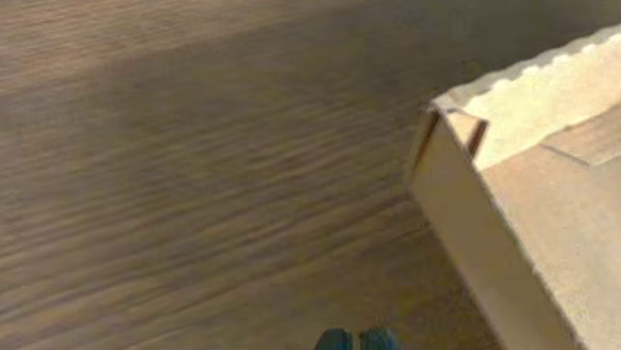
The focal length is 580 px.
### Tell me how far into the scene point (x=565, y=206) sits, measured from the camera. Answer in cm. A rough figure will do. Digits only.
17

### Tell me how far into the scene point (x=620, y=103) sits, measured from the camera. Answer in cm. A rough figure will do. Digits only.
18

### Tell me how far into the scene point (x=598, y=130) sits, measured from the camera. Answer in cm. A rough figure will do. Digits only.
18

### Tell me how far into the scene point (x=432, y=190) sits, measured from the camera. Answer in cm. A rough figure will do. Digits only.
15

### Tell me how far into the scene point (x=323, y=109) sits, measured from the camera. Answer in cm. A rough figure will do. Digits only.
24

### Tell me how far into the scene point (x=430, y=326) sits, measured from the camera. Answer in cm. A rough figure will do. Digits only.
23

